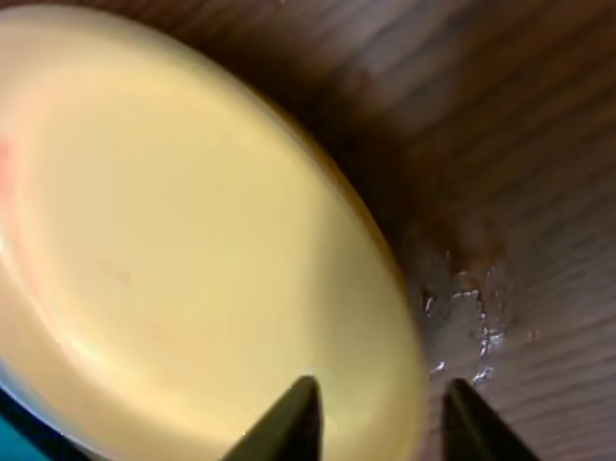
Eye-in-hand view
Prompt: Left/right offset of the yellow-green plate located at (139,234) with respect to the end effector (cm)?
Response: 8.3 centimeters to the left.

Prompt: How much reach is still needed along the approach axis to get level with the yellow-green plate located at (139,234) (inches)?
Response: 2.9 inches.

